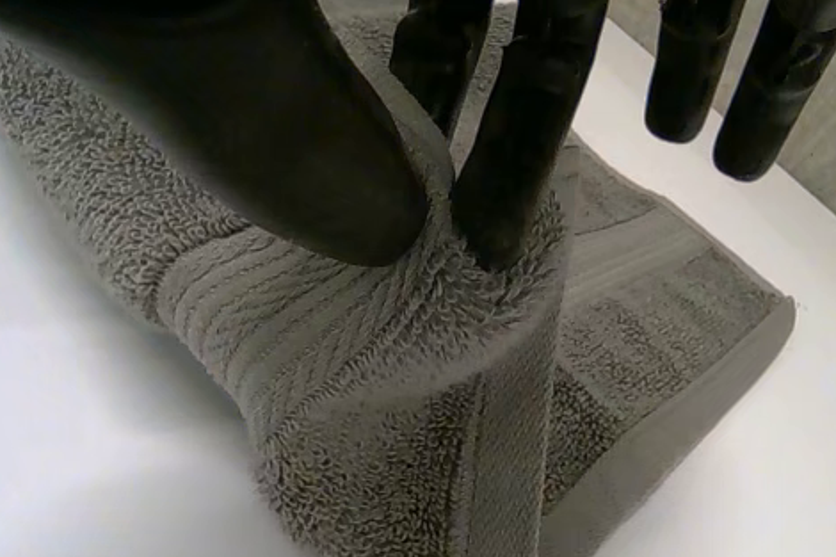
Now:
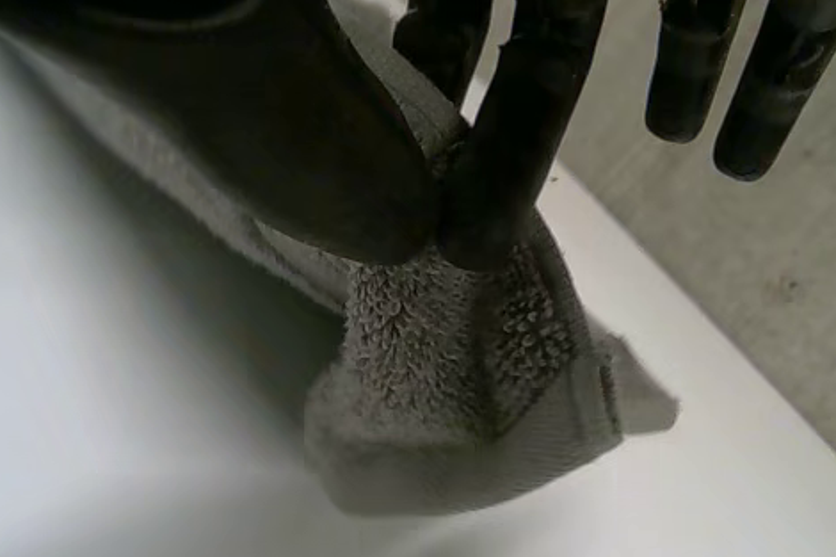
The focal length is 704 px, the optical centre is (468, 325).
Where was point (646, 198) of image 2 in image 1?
out of view
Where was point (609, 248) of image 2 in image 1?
[810, 226]
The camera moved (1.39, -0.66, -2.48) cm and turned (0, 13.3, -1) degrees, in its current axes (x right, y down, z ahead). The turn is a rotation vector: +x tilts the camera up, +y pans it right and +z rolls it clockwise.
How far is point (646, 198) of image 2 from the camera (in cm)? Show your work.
Match in image 1: out of view, so can't triangulate
Depth ≈ 72.0 cm
